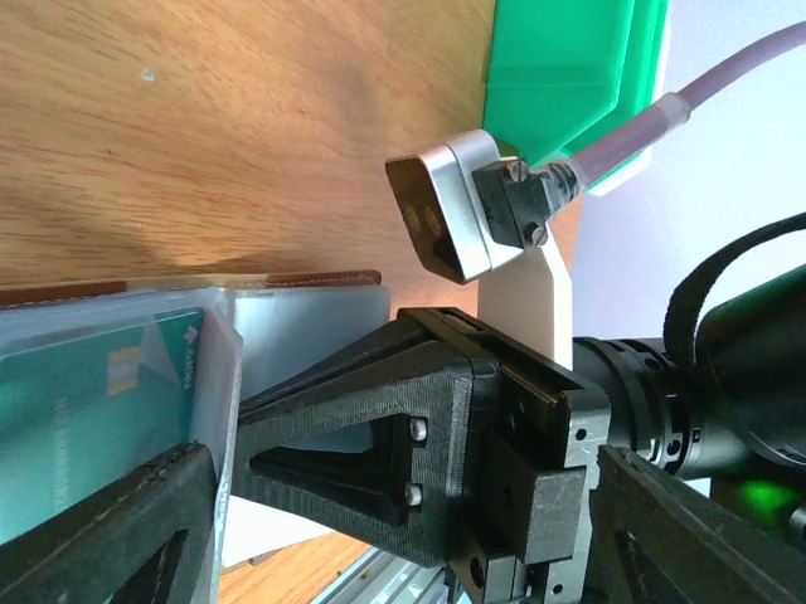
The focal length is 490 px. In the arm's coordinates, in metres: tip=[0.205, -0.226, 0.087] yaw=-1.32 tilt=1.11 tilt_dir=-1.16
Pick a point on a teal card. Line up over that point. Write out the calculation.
Teal card: at (88, 415)
Going straight down, the gripper lands at: (203, 405)
Offset right in the image ≈ -0.017 m
Offset up in the image ≈ -0.001 m
Image right, in the arm's axes = (cos(yaw), sin(yaw)) = (cos(-1.32), sin(-1.32)) = (0.248, -0.969)
Image up, in the arm's axes = (-sin(yaw), cos(yaw)) = (0.969, 0.248)
Move = offset right × image right + offset up × image up = -0.017 × (0.248, -0.969) + (-0.001) × (0.969, 0.248) = (-0.005, 0.016) m
Target = tip + move = (0.205, -0.226) + (-0.005, 0.016) = (0.200, -0.210) m
Length of the move = √((-0.005)² + 0.016²) = 0.017 m
Lined up before the move (within 0.02 m)? 0.017 < 0.02, so yes
